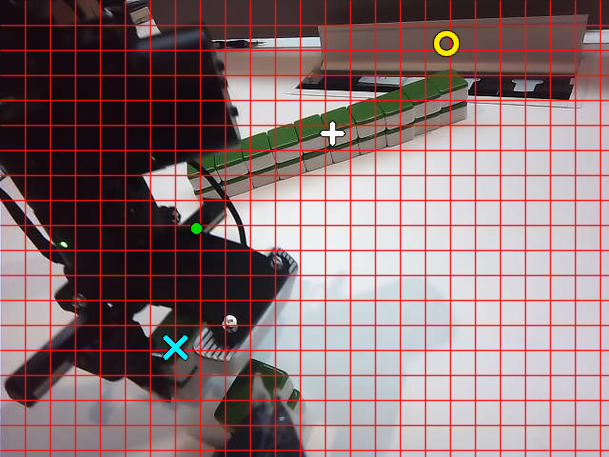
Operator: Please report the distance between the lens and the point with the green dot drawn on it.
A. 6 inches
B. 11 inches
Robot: B. 11 inches
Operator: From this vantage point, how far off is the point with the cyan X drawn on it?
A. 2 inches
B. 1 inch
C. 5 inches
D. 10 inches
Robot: D. 10 inches
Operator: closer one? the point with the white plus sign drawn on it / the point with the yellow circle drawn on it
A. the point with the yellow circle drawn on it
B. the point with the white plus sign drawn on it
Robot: B. the point with the white plus sign drawn on it
